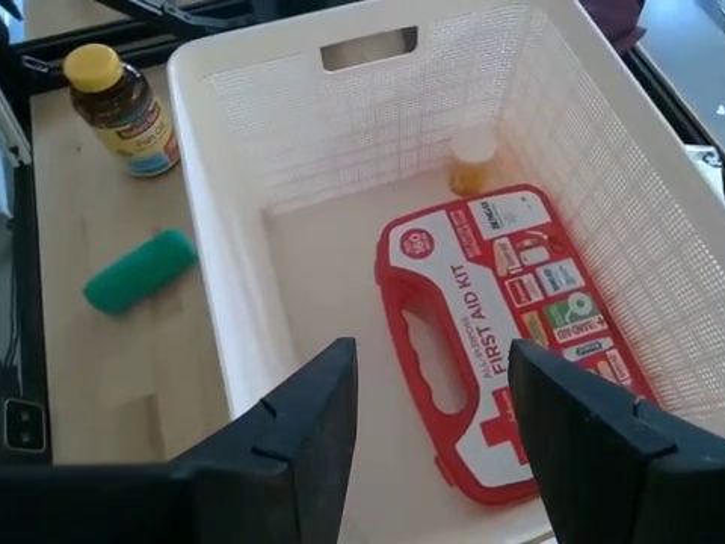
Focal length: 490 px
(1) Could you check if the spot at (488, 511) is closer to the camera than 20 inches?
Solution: yep
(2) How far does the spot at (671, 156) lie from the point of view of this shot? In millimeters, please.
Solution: 295 millimeters
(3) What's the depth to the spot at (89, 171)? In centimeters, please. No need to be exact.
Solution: 59 centimeters
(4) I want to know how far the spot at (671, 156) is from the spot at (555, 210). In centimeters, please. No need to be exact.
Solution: 13 centimeters
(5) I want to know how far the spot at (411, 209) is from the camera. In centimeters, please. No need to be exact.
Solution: 51 centimeters
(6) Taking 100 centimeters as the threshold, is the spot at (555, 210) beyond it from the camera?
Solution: nope
